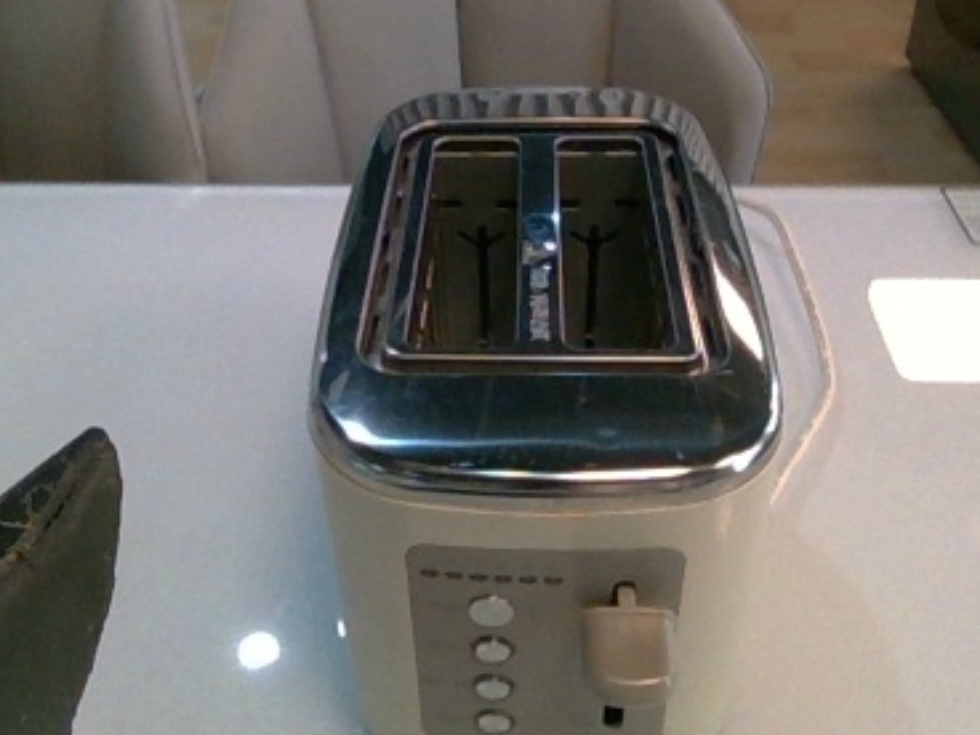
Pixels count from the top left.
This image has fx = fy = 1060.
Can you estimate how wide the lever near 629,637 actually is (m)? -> Maybe 0.026 m.
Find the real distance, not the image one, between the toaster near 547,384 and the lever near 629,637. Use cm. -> Looks like 8.3 cm.
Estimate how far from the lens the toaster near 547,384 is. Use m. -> Looks like 0.327 m.
